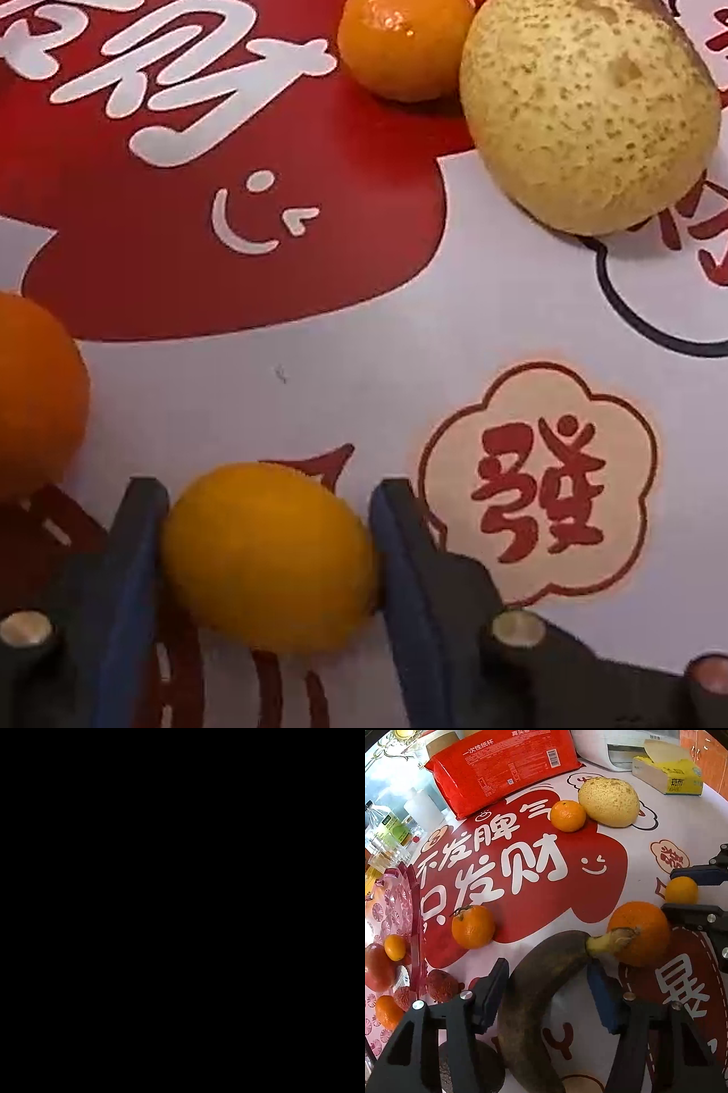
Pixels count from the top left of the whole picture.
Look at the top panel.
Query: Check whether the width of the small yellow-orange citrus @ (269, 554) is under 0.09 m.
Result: Yes.
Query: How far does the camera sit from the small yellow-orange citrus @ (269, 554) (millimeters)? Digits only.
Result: 100
